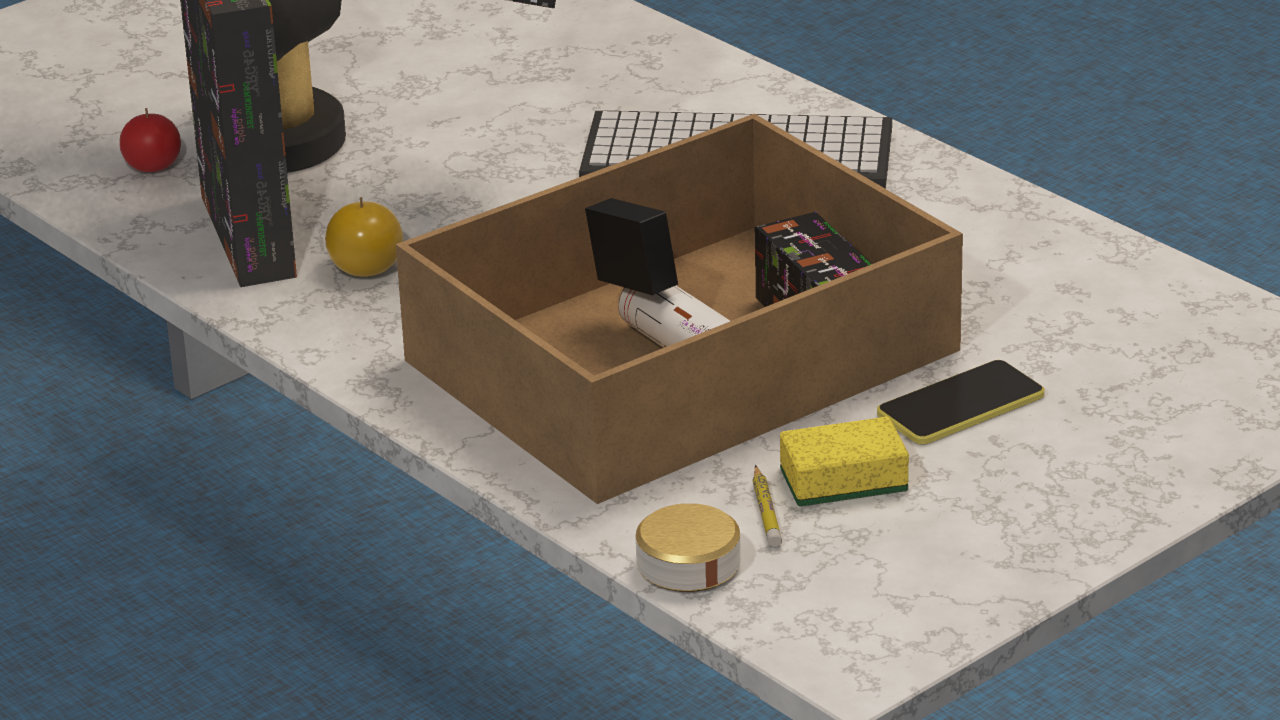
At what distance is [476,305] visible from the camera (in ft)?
9.669

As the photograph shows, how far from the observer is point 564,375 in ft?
9.380

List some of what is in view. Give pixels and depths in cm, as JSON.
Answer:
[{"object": "marker", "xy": [766, 508], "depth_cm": 285.2}, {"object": "box", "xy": [240, 134], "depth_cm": 314.0}]

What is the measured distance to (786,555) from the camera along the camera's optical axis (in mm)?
2813

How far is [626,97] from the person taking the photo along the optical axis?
353.4 centimetres

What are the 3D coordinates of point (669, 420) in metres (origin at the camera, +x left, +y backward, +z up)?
(-0.025, -2.897, -0.051)

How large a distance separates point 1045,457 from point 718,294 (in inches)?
15.59

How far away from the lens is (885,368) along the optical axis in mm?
3032

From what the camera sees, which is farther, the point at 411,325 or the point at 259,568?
the point at 259,568

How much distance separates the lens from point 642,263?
119.72 inches

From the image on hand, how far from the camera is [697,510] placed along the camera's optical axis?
281.0cm

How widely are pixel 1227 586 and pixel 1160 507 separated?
1473mm

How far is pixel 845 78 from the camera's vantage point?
217.86 inches

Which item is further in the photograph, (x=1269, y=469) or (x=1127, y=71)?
(x=1127, y=71)

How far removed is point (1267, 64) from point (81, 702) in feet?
7.715

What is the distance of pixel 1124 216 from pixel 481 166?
1.913 m

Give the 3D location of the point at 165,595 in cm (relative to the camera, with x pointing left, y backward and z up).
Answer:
(60.0, -434.2, -29.8)
